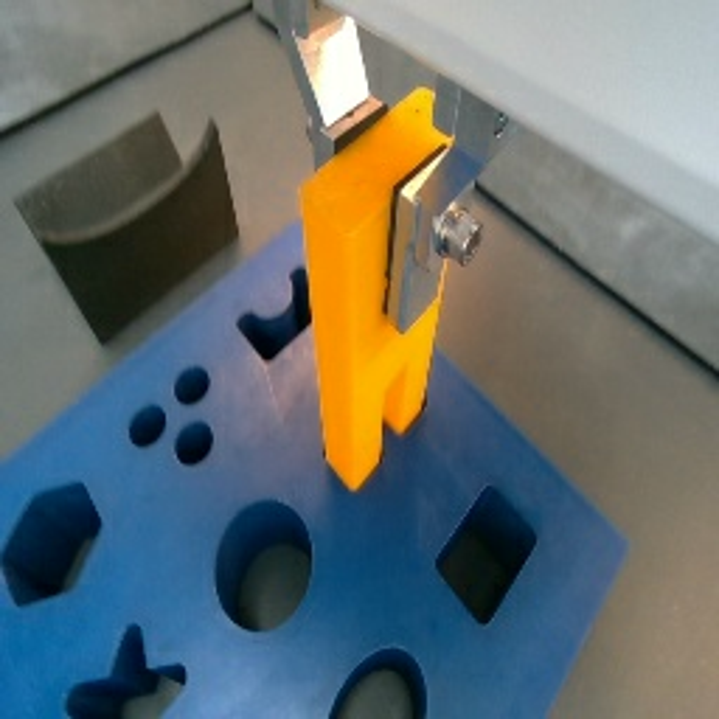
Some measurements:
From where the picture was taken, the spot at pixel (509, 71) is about 6.9 centimetres away.
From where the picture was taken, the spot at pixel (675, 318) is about 29.3 centimetres away.
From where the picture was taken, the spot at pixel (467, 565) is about 23.9 centimetres away.
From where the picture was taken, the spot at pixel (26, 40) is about 39.9 centimetres away.
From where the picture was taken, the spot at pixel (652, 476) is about 25.9 centimetres away.
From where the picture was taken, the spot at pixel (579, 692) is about 21.2 centimetres away.
